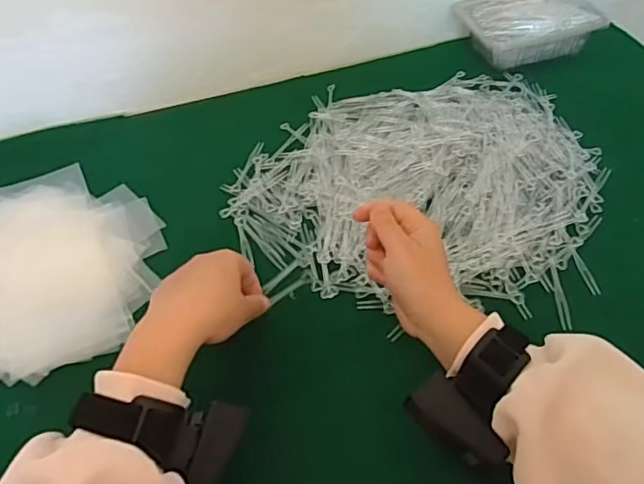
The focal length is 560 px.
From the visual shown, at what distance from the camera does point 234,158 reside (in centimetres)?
66.2

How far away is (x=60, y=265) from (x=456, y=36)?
0.562 meters

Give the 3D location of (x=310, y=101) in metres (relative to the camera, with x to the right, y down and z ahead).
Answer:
(-0.013, -0.181, 0.708)

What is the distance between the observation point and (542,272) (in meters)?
0.499

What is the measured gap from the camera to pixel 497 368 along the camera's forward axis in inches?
15.13

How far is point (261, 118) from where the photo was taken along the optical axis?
70.4cm

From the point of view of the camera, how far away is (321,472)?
50.5cm

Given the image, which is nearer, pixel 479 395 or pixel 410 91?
pixel 479 395

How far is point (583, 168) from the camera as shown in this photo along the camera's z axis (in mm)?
571

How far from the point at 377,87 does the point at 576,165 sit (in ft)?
0.912

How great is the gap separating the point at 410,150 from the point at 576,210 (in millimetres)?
191

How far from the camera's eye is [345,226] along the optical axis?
0.562 metres

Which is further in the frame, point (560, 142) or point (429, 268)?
point (560, 142)

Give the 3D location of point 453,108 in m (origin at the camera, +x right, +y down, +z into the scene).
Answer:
(0.161, -0.163, 0.655)

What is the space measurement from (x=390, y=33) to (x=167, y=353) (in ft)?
1.802

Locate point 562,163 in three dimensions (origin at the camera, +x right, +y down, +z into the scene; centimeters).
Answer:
(26.4, -8.6, 57.9)

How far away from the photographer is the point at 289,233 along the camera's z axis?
1.896 ft

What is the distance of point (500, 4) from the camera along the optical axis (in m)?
0.720

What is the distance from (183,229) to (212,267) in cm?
16.4

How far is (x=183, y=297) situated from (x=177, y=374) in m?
0.056

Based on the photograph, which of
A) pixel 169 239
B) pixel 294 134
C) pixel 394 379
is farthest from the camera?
pixel 294 134

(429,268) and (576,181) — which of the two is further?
(576,181)

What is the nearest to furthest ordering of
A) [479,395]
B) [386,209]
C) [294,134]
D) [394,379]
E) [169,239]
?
[479,395] < [386,209] < [394,379] < [169,239] < [294,134]
